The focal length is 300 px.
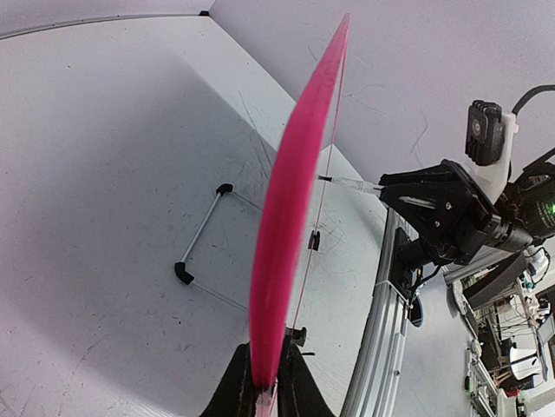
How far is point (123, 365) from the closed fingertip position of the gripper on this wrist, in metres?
0.197

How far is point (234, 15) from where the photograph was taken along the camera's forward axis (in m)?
0.689

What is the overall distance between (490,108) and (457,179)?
76 millimetres

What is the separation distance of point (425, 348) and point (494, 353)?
2123 millimetres

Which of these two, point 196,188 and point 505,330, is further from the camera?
point 505,330

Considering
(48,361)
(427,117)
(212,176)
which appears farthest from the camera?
(427,117)

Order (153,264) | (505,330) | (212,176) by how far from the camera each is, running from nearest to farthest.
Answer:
(153,264) < (212,176) < (505,330)

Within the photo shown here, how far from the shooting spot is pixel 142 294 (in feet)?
0.848

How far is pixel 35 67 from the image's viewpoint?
0.279m

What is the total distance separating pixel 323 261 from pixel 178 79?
1.280ft

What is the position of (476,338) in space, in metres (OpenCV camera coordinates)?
(0.706, 0.461, 0.766)

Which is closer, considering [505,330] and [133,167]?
[133,167]

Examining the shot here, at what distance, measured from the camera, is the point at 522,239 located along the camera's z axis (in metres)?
0.241

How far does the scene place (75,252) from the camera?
232 millimetres

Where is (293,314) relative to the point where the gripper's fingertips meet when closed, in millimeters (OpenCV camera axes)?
(30, 94, 274)

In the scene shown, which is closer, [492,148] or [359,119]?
[492,148]

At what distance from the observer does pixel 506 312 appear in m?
2.615

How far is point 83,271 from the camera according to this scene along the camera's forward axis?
0.230m

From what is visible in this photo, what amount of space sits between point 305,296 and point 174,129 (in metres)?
0.300

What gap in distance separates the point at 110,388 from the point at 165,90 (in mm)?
408

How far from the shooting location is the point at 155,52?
45.6 centimetres

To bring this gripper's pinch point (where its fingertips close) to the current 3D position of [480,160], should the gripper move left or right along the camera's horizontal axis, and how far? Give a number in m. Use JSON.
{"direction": "right", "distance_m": 0.188}

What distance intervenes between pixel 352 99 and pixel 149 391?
703 mm

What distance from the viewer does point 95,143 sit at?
30.1cm

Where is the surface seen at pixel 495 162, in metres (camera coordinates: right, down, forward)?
(0.201, -0.036, 0.209)

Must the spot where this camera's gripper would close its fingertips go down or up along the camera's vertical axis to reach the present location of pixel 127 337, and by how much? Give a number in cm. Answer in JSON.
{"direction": "down", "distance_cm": 6.9}

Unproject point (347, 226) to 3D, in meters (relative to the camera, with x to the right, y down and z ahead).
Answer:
(0.152, 0.045, 0.567)
